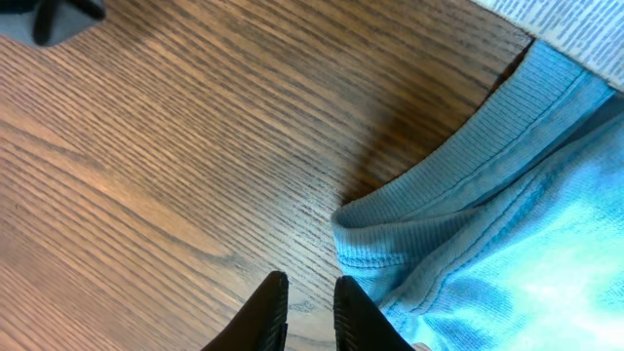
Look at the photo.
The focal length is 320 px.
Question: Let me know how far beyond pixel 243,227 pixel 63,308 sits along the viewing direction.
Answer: approximately 68 millimetres

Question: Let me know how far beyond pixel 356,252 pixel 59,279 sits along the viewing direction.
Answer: approximately 79 millimetres

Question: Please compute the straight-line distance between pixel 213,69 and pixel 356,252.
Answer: approximately 86 millimetres

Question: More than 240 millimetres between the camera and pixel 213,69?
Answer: no

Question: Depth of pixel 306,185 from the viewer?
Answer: approximately 120 millimetres

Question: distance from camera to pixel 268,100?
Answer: approximately 115 millimetres

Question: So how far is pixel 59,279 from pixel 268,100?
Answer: approximately 187 millimetres

